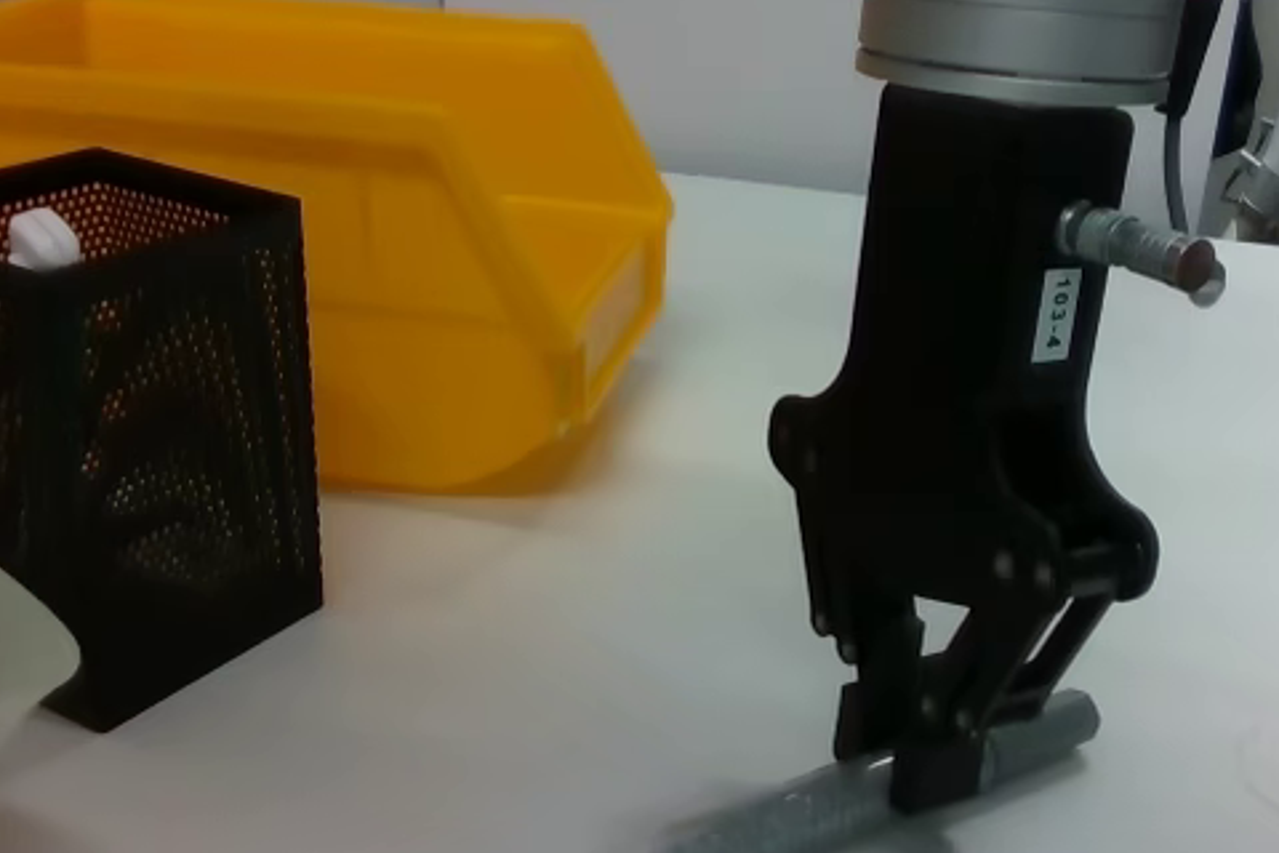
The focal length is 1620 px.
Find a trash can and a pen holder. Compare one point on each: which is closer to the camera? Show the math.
Trash can: at (379, 169), depth ≈ 43.4 cm
Pen holder: at (113, 462), depth ≈ 35.1 cm
Depths: 35.1 < 43.4
Answer: pen holder
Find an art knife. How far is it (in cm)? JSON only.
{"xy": [752, 830], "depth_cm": 33.7}
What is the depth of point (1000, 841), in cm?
34.9
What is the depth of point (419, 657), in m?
0.404
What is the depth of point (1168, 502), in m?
0.506
